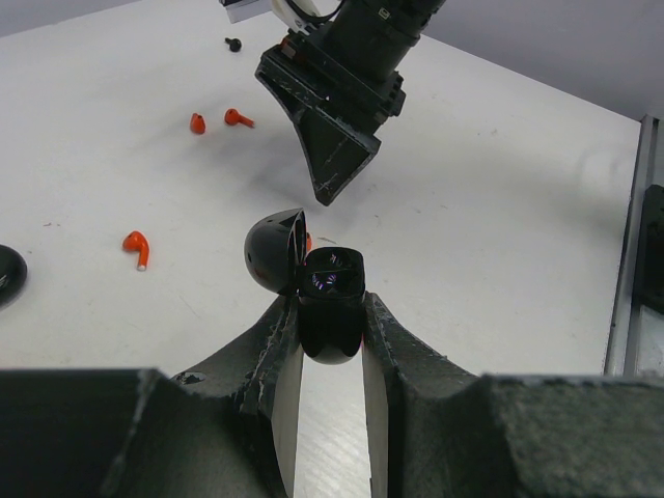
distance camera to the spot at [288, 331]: 10.5 centimeters
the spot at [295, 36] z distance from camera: 27.7 centimeters
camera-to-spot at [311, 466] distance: 23.1 centimeters
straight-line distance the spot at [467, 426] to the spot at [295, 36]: 29.2 centimeters
